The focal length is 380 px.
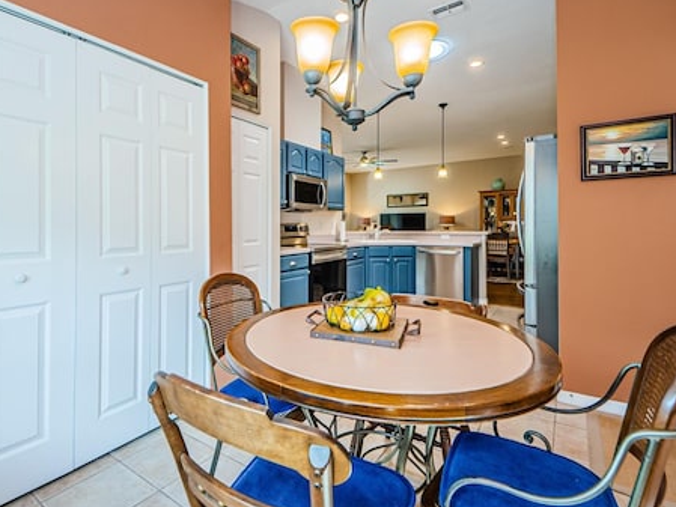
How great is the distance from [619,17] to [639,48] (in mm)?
225

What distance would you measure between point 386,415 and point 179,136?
6.25 ft

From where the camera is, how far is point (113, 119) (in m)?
1.74

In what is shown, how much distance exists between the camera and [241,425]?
2.01 feet

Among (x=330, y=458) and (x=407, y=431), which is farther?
(x=407, y=431)

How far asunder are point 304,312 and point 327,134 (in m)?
4.07

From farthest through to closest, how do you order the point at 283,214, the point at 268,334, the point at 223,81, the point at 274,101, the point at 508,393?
the point at 283,214 → the point at 274,101 → the point at 223,81 → the point at 268,334 → the point at 508,393

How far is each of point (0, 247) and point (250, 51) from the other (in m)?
2.29

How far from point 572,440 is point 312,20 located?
2.49 metres

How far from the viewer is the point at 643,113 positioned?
2444mm

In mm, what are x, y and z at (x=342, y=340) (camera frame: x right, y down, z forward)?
(0, 282, 1277)

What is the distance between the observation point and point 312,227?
487 centimetres

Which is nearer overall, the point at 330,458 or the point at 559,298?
the point at 330,458

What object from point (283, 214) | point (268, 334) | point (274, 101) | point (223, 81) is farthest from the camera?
point (283, 214)

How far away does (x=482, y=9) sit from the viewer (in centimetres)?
315

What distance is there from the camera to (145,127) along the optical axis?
1886mm

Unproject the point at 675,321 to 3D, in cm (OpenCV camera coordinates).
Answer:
(181, 36, 244)

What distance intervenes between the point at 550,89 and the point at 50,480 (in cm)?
614

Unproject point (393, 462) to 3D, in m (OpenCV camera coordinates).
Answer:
(0.25, 1.03, 1.98)

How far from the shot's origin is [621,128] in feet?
8.10

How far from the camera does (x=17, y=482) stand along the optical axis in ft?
4.71

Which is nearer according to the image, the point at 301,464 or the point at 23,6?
the point at 301,464

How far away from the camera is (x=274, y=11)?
9.77 feet
